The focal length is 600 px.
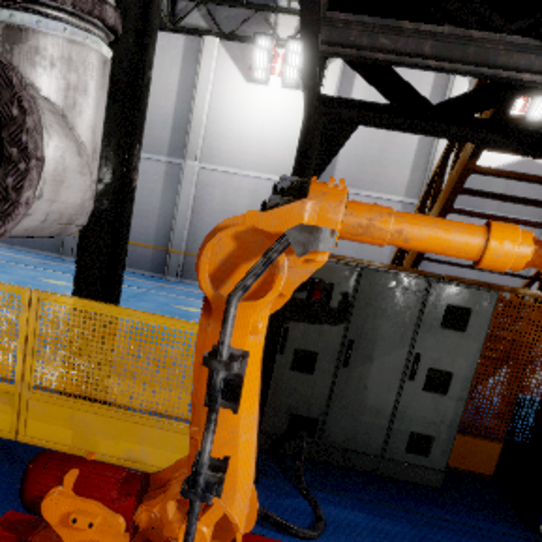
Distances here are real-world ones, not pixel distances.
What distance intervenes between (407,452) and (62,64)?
225 inches

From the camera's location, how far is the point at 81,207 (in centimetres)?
210

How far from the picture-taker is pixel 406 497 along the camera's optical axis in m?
6.09

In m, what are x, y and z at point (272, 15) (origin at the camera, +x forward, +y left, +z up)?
(21.26, 0.13, 7.88)

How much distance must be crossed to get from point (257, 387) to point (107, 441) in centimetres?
360

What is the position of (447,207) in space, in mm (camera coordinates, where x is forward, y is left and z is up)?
(7344, -1946, 626)

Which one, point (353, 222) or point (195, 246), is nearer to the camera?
point (353, 222)

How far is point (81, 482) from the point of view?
8.02 feet

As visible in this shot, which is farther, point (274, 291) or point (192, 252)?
point (192, 252)

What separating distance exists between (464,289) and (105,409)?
3.78 meters

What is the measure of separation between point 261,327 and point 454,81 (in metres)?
20.2

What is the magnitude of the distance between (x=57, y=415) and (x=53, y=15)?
4.34 m

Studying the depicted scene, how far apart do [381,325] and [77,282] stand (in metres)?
3.25

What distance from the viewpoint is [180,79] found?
70.4ft

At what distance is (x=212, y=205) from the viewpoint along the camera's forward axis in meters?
21.6

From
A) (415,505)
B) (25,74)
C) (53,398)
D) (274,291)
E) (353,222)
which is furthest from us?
(415,505)

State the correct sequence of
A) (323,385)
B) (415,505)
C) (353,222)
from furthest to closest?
(323,385)
(415,505)
(353,222)

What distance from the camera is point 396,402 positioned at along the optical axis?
6.53 meters

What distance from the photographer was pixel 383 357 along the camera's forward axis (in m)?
6.49

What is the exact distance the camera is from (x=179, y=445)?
5352mm

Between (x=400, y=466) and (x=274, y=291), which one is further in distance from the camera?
(x=400, y=466)

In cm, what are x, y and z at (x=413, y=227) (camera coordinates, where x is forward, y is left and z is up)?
(252, -54, 14)

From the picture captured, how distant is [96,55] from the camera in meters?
2.00
